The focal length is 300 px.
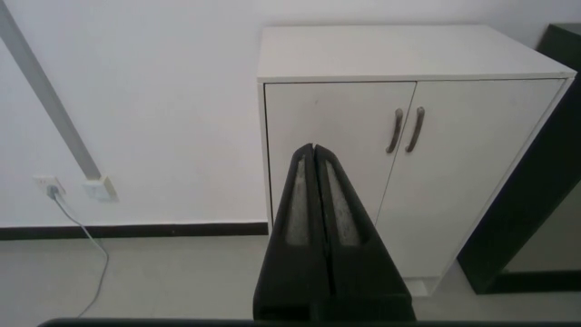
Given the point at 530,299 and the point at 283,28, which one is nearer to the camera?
the point at 283,28

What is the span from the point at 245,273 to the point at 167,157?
1.499 ft

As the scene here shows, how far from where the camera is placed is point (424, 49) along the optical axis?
0.529 metres

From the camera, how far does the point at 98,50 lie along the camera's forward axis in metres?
0.666

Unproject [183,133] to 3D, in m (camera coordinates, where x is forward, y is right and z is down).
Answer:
(0.815, -0.286, -0.090)

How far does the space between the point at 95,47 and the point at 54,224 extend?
73.3 cm

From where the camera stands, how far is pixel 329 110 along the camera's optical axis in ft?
1.545

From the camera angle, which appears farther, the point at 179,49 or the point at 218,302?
the point at 218,302

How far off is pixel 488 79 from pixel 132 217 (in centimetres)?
107.9

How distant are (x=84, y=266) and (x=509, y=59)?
1.300 meters

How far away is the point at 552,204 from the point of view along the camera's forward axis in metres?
0.652

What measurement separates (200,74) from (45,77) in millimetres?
364

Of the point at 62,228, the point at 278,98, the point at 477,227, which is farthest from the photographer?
the point at 62,228

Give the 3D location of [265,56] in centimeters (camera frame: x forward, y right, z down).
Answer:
(48.9, -3.8, -18.0)

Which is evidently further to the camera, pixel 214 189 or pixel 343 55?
pixel 214 189

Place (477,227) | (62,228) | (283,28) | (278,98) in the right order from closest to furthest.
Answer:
(278,98) → (283,28) → (477,227) → (62,228)

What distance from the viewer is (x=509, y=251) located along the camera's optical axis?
77.1 centimetres

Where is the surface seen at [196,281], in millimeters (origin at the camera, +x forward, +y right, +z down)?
(981, -303, 377)

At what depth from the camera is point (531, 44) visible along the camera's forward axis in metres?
0.696

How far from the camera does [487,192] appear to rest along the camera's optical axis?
2.036 feet

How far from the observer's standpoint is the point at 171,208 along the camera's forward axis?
1012mm

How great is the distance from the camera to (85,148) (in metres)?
0.836

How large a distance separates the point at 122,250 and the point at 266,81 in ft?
3.094
